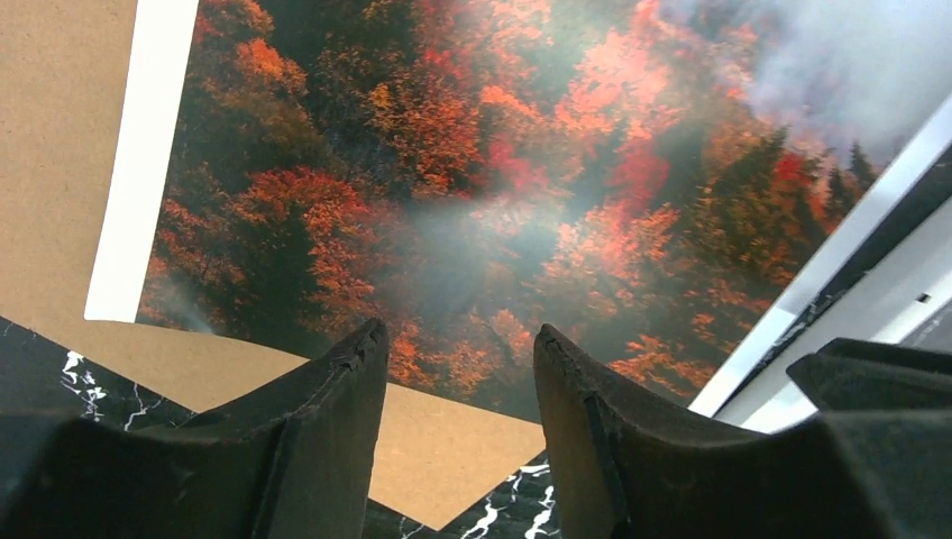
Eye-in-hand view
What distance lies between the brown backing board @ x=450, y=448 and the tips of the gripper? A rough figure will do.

13 centimetres

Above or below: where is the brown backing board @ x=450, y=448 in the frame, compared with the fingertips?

below

